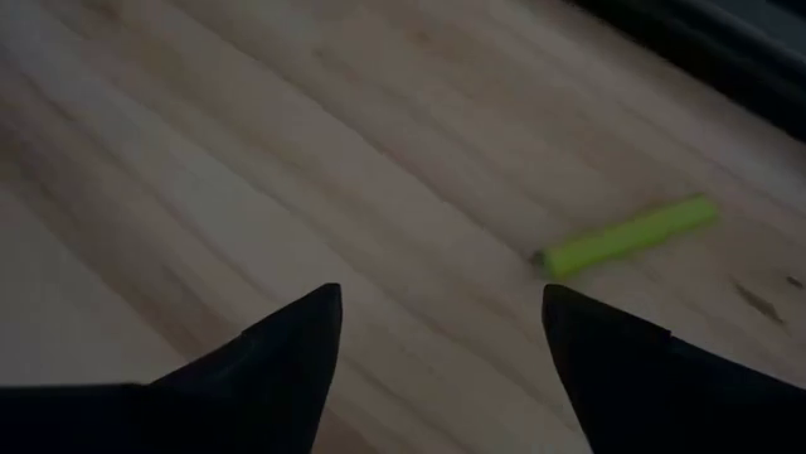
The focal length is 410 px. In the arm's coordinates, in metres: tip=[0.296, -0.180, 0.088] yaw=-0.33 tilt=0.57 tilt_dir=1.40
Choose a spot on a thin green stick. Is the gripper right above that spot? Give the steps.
Thin green stick: at (626, 236)
Where the gripper would land: (448, 305)
Error right in the image: about 0.084 m
Error up in the image: about 0.031 m
Image right, in the arm's axes = (cos(yaw), sin(yaw)) = (cos(-0.33), sin(-0.33)) = (0.946, -0.324)
Image up, in the arm's axes = (-sin(yaw), cos(yaw)) = (0.324, 0.946)
Move = error right * image right + error up * image up = 0.084 * (0.946, -0.324) + 0.031 * (0.324, 0.946) = (0.090, 0.002) m
New position = tip + move = (0.296, -0.180) + (0.090, 0.002) = (0.386, -0.178) m
Length of the move = sqrt(0.090^2 + 0.002^2) = 0.090 m
Lined up (within 0.02 m)? 0.090 >= 0.02, so no
